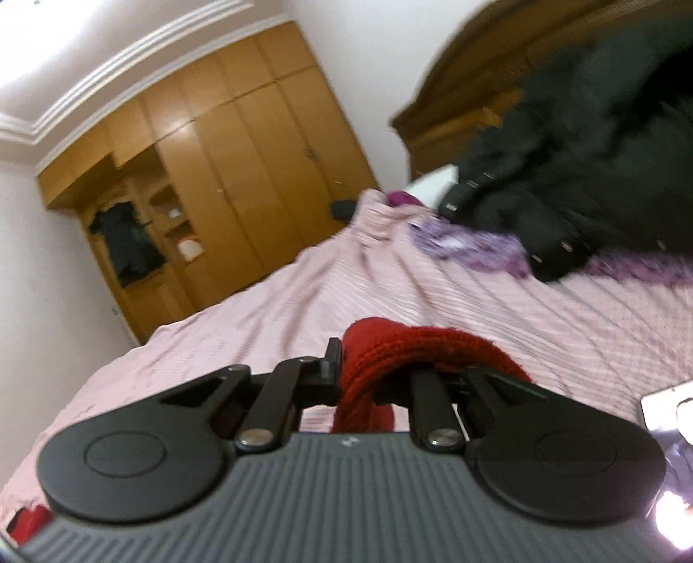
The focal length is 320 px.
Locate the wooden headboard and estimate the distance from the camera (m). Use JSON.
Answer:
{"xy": [455, 108], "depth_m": 1.177}

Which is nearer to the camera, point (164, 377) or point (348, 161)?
point (164, 377)

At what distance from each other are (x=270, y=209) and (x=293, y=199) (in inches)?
8.30

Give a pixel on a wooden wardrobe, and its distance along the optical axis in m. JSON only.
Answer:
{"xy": [225, 173], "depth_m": 2.472}

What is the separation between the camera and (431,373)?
87 mm

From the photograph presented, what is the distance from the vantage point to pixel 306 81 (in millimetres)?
2490

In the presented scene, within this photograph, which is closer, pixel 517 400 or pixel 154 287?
pixel 517 400

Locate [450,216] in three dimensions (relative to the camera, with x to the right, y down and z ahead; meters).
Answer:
(0.184, -0.100, 0.582)

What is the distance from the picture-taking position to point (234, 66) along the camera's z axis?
2.330 m

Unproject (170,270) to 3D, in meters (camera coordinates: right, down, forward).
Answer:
(-1.905, 0.001, 3.002)

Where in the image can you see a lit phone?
(667,412)

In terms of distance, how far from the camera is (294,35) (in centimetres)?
237.7

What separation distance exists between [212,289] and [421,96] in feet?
7.650

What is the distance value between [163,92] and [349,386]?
317.1 cm

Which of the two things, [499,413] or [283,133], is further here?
[283,133]

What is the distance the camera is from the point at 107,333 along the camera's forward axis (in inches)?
102.05

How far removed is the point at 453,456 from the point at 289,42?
3203mm

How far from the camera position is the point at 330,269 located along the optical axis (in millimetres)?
1033

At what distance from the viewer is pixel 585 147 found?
0.961ft

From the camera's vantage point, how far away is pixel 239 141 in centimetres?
245.7
